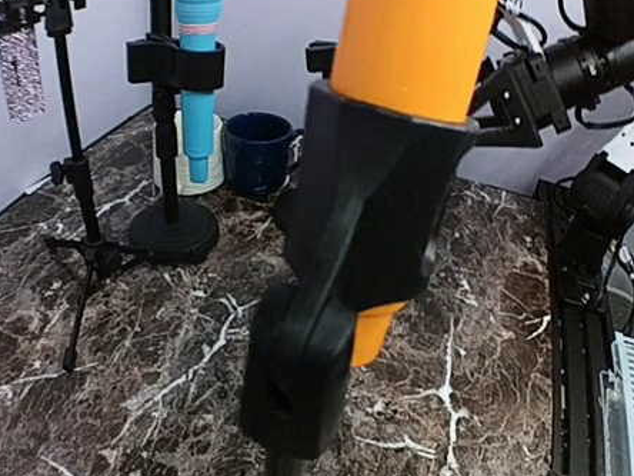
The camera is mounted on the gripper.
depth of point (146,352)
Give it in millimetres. Looks like 435 mm.
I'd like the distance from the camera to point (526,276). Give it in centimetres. It's roughly 57.5 cm from the lens.
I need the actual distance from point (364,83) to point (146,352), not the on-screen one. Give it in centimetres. About 40.5 cm apart.
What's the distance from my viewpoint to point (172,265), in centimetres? Depth: 53.0 cm.
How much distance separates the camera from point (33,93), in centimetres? 38.5 cm from the camera.
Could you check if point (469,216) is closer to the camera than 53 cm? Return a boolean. false
